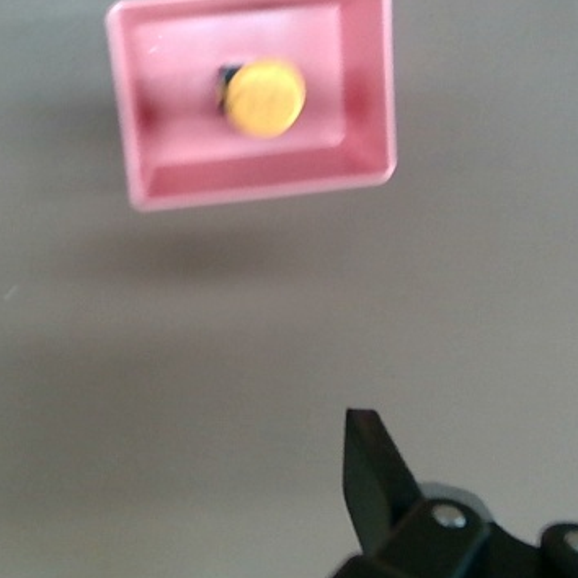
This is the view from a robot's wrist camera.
When the gripper slides sideways to push the yellow button located at column 263, row 95, which side of the gripper trails, right or left, from the camera's view?
Answer: Left
Is a small rightward camera yaw a good way to centre the pink bin located at column 155, row 136?
Answer: No
